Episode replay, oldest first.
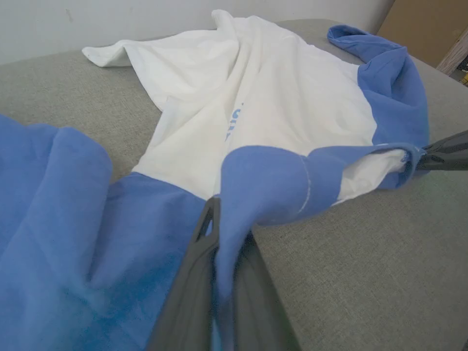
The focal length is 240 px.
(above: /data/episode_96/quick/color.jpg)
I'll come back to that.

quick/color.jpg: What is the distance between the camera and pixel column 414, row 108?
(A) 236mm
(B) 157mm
A
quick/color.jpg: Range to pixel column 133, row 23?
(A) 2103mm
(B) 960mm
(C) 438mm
C
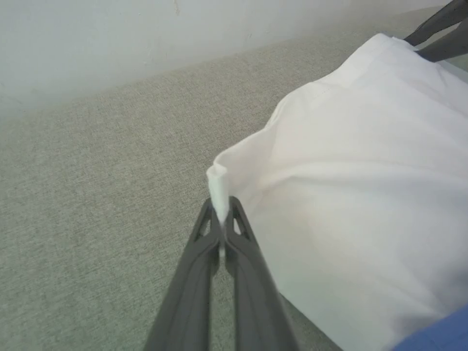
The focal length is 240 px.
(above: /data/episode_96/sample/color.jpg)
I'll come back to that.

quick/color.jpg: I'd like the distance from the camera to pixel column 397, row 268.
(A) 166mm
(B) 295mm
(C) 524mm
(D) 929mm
A
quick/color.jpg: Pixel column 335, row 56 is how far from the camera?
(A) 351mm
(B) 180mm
A
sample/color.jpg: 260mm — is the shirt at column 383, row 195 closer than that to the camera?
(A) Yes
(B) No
A
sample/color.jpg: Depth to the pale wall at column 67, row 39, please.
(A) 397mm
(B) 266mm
B
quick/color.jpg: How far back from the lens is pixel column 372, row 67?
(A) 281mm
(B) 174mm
A
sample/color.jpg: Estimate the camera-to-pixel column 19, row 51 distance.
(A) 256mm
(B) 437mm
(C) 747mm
A
